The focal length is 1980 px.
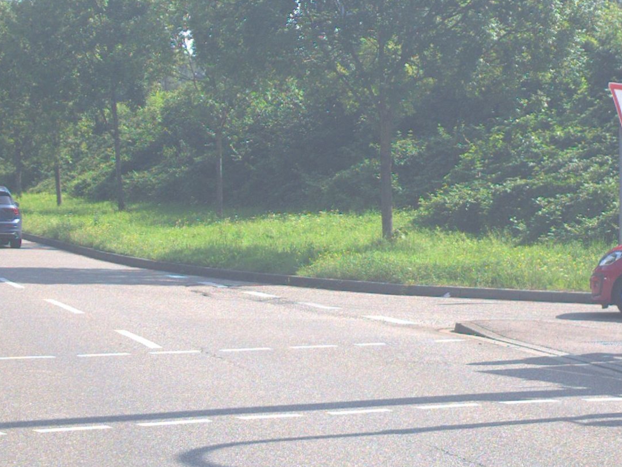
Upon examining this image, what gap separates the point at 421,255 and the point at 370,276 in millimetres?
851

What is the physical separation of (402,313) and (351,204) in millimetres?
24444

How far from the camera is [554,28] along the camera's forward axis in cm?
3469

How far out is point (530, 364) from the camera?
17.1 meters

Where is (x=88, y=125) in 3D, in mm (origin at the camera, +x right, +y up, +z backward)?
(-8777, 4225, -77868)

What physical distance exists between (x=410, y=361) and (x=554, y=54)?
63.1 feet

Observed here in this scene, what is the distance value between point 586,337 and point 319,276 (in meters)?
12.0

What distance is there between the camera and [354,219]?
42449mm

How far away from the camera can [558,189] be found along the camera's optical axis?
35.7m

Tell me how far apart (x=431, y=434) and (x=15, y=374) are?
4.75m

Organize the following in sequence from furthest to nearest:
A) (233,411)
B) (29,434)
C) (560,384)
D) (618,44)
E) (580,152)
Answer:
1. (618,44)
2. (580,152)
3. (560,384)
4. (233,411)
5. (29,434)

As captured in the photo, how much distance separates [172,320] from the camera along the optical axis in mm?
21741

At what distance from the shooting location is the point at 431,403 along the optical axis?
14.1 m

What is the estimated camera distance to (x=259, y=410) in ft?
44.4

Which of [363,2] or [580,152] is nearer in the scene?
[363,2]

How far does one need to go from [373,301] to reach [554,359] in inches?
344

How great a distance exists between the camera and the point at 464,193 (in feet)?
127

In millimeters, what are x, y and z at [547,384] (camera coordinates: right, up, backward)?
(1862, -1181, -15567)

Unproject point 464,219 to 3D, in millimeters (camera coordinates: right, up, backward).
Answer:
(3027, 279, -38777)

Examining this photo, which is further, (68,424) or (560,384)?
(560,384)

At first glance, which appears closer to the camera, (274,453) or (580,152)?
(274,453)

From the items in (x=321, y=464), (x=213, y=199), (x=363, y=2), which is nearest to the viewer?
(x=321, y=464)

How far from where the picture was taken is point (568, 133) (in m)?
39.3
